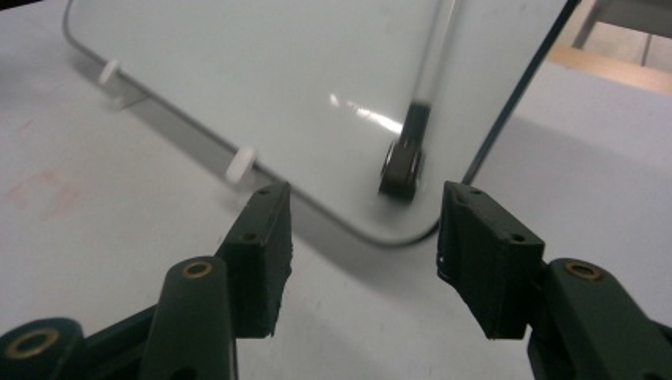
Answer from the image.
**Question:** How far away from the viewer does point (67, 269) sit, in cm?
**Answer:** 19

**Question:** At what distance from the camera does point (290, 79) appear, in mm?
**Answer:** 201

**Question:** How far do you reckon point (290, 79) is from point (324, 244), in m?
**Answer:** 0.10

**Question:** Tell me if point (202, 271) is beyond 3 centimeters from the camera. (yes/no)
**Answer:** yes

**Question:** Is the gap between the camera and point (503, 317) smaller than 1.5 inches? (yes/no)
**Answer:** no

